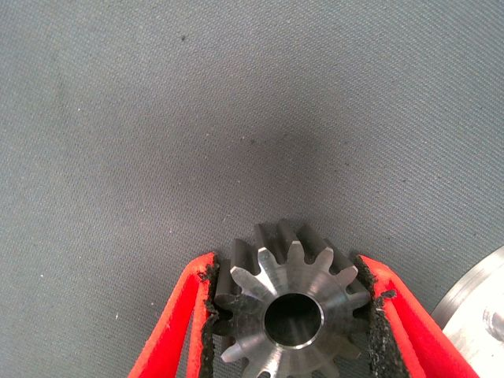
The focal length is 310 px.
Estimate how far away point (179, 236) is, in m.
0.098
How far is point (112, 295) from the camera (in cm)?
10.0
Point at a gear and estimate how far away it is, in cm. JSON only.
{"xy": [293, 309], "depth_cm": 8.0}
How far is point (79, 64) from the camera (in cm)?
9.0
